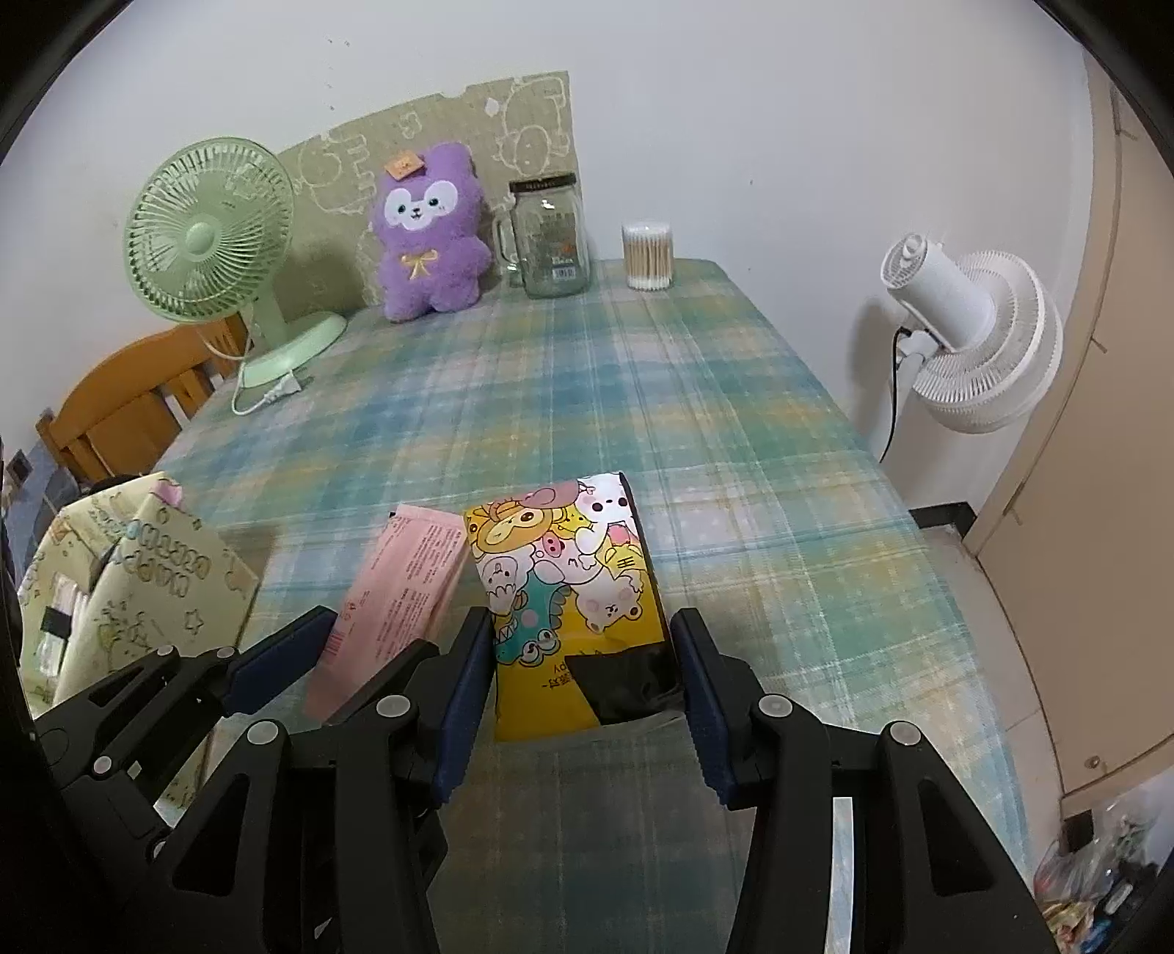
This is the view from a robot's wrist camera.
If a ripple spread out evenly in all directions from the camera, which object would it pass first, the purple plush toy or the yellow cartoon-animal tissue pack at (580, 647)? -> the yellow cartoon-animal tissue pack
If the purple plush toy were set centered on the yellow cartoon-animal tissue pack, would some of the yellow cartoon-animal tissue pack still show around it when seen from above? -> no
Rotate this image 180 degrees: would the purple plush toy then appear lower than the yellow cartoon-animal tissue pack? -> yes
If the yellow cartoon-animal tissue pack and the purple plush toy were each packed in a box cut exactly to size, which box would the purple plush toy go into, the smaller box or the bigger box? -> the bigger box
